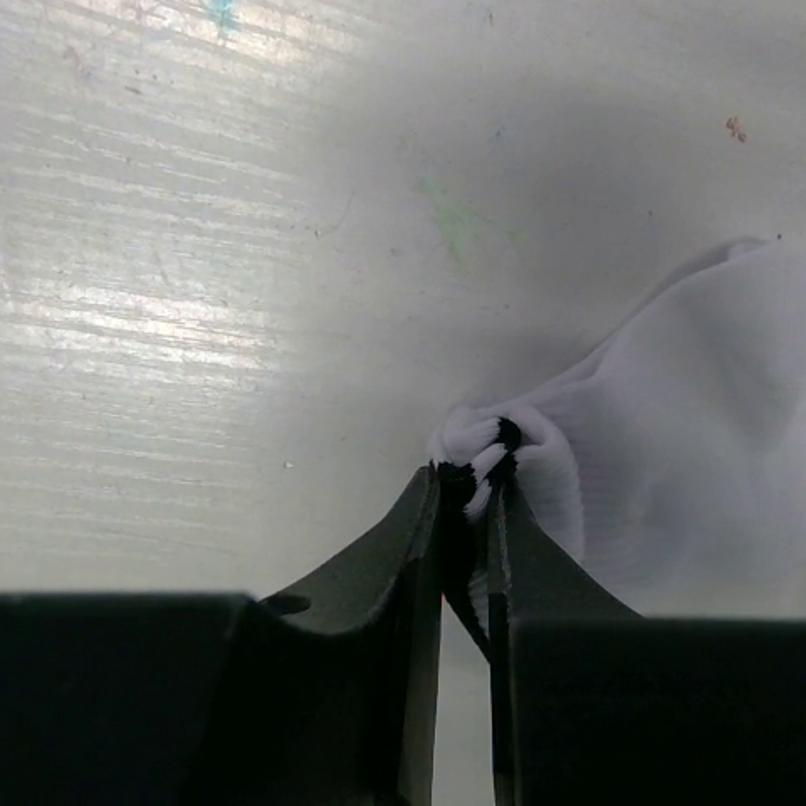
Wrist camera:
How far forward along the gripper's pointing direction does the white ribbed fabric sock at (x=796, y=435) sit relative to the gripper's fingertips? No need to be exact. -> It's 2 cm.
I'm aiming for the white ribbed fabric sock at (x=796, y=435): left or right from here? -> Should be right.
